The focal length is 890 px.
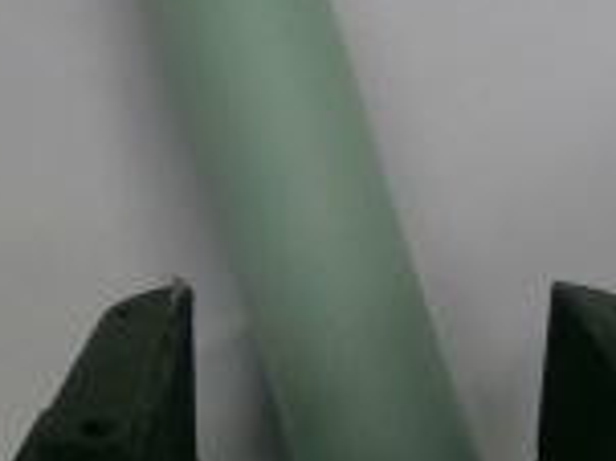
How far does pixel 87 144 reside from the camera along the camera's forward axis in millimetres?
131

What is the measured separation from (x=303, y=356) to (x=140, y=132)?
0.05 meters

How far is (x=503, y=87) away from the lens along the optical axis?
0.14m

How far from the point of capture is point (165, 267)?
12.8 cm

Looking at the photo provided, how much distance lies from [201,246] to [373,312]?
3.6 cm

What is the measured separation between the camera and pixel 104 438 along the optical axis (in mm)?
68

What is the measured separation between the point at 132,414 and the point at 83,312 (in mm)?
57

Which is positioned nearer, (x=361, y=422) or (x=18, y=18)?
(x=361, y=422)

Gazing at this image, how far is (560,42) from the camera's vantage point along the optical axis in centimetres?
14.2

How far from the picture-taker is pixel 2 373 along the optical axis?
0.12 meters

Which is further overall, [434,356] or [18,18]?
[18,18]

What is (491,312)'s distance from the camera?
13.0cm

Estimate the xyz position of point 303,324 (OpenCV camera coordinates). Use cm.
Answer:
(-0.1, 1.1, 10.5)

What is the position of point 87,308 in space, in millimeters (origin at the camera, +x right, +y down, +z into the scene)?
(-32, 11, 125)

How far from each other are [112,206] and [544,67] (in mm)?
69

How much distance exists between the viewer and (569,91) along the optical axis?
5.50 inches

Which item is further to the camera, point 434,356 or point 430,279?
point 430,279

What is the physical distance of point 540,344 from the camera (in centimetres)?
12.9

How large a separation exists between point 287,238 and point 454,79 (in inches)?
1.85

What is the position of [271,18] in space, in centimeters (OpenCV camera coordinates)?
(-0.5, -2.6, 11.3)
